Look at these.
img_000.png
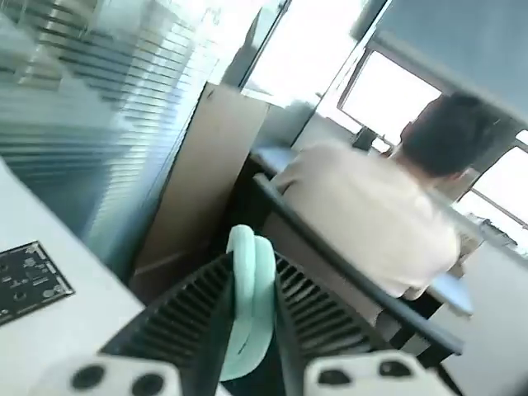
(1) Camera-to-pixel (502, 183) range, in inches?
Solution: 74.9 inches
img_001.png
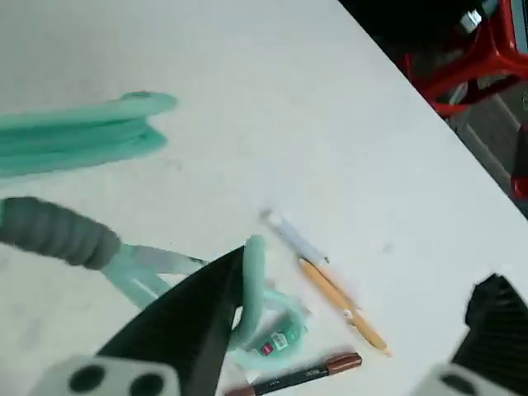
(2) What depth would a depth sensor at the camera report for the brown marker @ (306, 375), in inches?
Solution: 13.7 inches
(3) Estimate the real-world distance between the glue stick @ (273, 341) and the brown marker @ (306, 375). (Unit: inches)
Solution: 1.8 inches
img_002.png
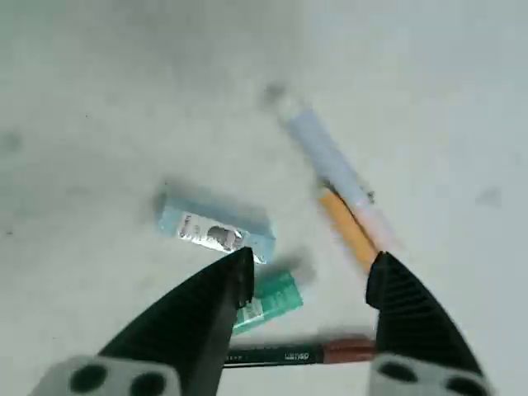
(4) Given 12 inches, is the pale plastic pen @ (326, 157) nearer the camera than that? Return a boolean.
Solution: True
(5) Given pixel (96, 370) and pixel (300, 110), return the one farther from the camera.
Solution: Pixel (300, 110)
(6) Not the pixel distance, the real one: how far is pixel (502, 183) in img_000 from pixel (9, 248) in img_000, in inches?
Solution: 81.4 inches
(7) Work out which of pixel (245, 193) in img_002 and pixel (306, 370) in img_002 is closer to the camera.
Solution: Pixel (245, 193) in img_002
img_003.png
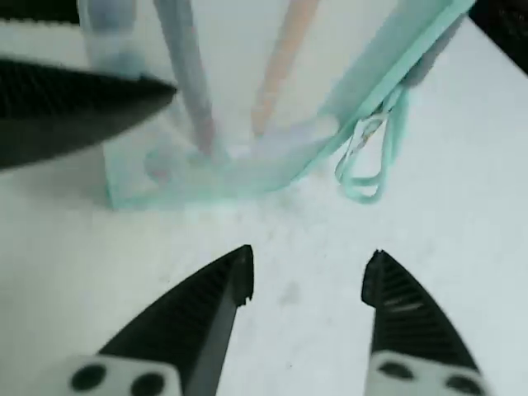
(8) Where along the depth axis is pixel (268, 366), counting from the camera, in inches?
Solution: 9.5 inches
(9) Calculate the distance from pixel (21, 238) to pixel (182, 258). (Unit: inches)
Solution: 3.6 inches
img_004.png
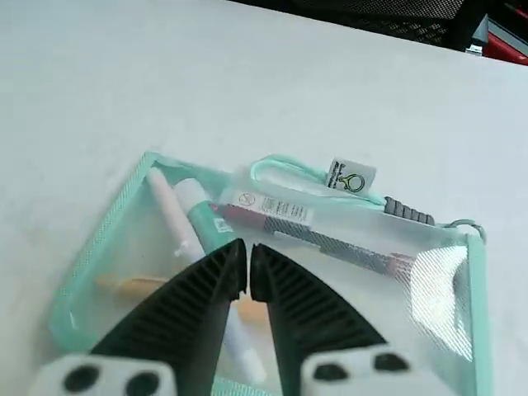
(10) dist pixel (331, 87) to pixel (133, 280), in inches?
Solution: 9.2 inches
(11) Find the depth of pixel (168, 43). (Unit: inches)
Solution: 14.0 inches
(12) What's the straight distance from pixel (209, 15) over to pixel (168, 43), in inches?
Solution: 2.8 inches
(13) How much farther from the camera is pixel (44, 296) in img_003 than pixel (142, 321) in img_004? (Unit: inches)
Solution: 4.7 inches
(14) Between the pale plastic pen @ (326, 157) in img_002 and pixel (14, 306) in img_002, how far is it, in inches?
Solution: 7.2 inches
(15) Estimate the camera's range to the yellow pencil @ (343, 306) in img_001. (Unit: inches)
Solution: 14.8 inches
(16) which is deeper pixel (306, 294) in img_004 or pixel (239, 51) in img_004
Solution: Pixel (239, 51) in img_004
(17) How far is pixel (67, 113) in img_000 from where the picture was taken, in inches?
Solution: 30.9 inches
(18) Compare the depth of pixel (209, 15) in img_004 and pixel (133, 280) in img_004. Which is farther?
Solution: Pixel (209, 15) in img_004
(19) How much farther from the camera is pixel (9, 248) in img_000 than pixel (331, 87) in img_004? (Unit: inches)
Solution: 7.2 inches
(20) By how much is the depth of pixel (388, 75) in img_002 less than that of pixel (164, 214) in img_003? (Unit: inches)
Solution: 1.9 inches
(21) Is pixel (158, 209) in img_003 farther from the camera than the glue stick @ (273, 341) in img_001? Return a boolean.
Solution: False
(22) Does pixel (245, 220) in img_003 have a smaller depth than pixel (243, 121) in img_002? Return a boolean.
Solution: False
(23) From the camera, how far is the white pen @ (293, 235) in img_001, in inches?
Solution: 14.1 inches
